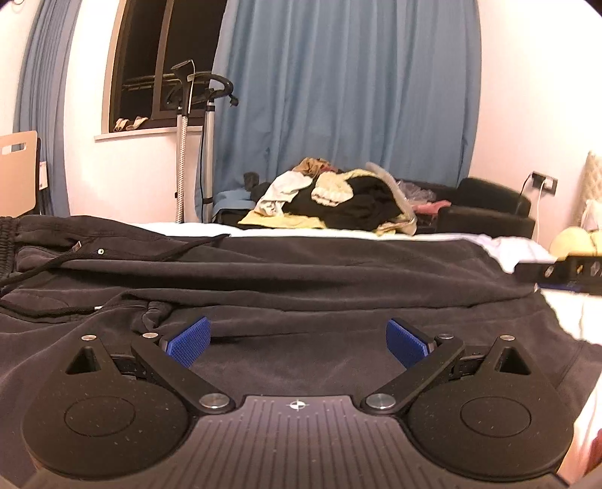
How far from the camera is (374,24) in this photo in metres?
1.170

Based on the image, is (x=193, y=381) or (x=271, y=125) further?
(x=271, y=125)

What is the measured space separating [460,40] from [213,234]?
6.583 feet

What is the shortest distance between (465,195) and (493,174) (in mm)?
255

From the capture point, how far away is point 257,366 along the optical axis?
25.6cm

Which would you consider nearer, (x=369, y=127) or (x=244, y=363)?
(x=244, y=363)

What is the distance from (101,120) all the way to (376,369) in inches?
71.14

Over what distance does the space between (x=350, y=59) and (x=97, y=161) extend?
1.579 meters

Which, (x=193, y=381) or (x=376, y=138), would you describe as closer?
(x=193, y=381)

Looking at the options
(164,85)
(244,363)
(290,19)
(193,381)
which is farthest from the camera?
(164,85)

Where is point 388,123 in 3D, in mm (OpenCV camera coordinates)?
(530, -743, 1449)

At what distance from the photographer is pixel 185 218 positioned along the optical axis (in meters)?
1.330

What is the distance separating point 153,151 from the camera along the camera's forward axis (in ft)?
4.510

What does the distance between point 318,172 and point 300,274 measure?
1114 millimetres

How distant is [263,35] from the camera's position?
1153mm

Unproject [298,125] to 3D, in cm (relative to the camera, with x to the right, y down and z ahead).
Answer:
(1.1, -67.8, 139.9)

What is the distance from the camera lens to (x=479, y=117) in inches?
58.37

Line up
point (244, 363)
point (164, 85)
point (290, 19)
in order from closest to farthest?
point (244, 363) < point (290, 19) < point (164, 85)

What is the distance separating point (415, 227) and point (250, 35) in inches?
49.95

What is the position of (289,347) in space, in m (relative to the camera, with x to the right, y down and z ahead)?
(-0.008, 0.099, 0.282)

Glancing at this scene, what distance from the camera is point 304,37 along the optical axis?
3.929 feet

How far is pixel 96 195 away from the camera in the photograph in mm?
1392

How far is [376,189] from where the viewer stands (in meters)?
1.195
